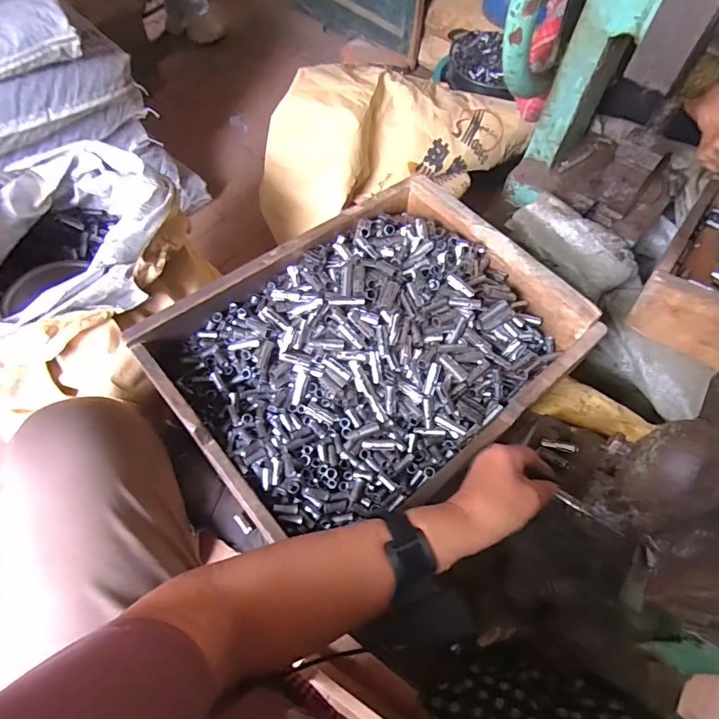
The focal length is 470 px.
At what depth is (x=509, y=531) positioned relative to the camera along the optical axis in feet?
1.308

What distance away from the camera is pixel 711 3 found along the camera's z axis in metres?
0.458

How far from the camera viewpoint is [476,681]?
0.452 metres

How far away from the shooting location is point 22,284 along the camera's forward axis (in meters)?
0.703

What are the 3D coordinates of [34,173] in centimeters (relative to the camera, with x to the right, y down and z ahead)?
(-48.8, -27.9, 69.9)

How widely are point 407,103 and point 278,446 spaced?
70.6 centimetres

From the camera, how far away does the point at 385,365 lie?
1.784 ft

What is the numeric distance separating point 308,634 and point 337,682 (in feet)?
1.619

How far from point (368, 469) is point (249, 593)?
21.5cm

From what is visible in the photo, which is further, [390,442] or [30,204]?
[30,204]

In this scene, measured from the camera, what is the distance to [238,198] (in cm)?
124.7

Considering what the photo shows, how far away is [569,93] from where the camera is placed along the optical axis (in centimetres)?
64.2

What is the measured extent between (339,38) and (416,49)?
338mm

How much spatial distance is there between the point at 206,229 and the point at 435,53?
0.895m

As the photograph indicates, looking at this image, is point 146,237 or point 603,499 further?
point 146,237

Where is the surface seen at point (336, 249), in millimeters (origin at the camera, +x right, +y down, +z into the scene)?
(-30, -143, 603)

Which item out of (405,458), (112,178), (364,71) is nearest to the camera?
(405,458)

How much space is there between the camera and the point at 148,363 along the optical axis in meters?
0.519

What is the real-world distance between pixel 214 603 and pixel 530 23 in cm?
65.4

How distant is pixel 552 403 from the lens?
1.991ft

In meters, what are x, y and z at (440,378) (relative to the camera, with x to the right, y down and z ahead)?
(0.095, 0.023, 0.547)

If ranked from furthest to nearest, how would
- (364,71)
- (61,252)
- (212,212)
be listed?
1. (212,212)
2. (364,71)
3. (61,252)

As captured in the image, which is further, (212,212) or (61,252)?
(212,212)
